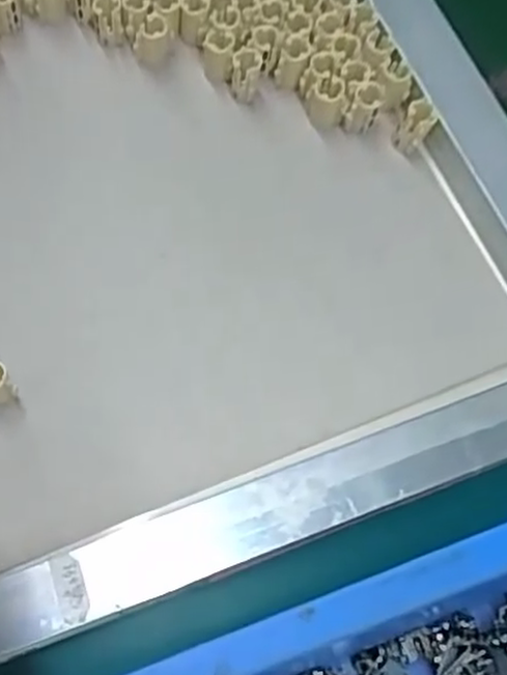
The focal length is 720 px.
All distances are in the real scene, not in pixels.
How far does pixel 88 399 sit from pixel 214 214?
0.382 ft

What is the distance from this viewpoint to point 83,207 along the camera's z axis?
0.374 meters

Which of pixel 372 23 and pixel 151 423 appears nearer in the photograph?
pixel 151 423

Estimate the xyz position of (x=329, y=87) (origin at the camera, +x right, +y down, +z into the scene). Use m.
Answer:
(0.031, -0.116, 0.379)

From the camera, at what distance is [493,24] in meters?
0.960

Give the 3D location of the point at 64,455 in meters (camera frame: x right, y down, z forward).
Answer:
(-0.086, 0.054, 0.315)

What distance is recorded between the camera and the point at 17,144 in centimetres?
38.4

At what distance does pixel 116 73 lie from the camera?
0.406 meters

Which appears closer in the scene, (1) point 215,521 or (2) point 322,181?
(1) point 215,521

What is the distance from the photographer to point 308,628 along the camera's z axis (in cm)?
26.2

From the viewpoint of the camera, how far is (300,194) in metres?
0.393

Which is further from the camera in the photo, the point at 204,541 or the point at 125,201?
the point at 125,201

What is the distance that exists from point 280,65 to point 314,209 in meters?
0.071

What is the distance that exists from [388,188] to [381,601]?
0.211 m

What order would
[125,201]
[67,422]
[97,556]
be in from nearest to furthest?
[97,556], [67,422], [125,201]

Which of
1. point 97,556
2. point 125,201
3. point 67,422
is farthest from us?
point 125,201

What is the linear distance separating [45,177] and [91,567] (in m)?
0.207

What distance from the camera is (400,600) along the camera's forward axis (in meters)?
0.273

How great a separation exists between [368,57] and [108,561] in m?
0.271

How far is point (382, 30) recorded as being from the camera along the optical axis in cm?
39.2

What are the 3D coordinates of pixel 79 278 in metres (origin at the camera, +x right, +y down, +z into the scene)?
(-0.088, -0.028, 0.358)

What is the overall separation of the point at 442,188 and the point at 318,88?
0.077 meters

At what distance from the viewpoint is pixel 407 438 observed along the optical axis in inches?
12.44
